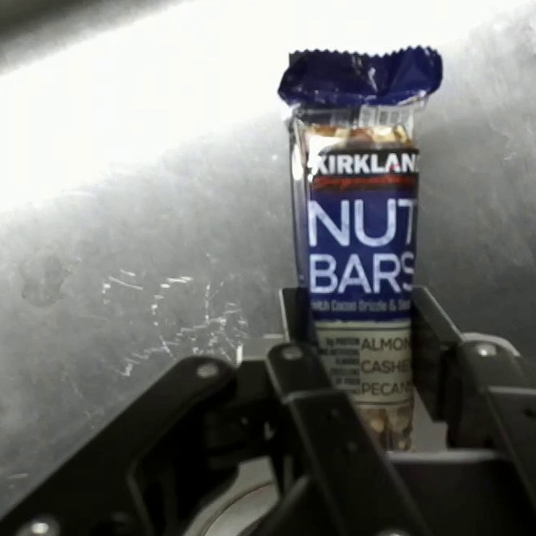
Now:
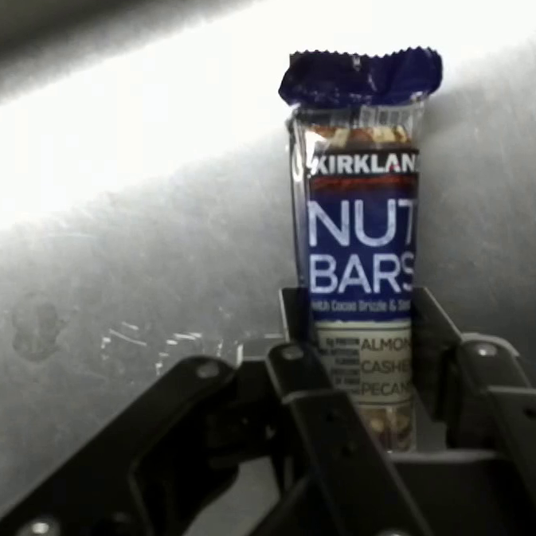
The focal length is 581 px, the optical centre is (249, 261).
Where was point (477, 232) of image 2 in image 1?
[424, 182]
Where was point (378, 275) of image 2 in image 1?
moved
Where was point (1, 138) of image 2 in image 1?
[5, 107]
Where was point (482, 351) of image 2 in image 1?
on the gripper
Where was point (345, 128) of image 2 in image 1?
moved
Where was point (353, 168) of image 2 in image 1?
moved
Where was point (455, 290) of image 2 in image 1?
hidden
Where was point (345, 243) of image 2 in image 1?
moved
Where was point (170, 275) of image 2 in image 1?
[162, 227]
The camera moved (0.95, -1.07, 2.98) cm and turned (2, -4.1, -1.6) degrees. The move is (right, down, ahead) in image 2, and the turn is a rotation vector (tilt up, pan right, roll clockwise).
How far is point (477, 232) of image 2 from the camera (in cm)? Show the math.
Match in image 1: (424, 182)
Lens distortion: small
Corrected for the turn = (424, 182) rotated by (-2, 4.1, 1.6) degrees = (472, 206)
Parallax in y = 206 - 232 = -26 px
Pixels from centre = 206 - 261 = -55 px
Depth = (focal length · move down - pixels from centre · move ahead) / parallax = (581 · (-1.07) - (-55) · 2.98) / (-26) = (-621.67 - (-163.9)) / (-26) = -457.77 / (-26) = 17.6 cm
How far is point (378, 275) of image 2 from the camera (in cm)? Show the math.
Match in image 1: it moved, so can't triangulate
Depth by eye ≈ 15.3 cm
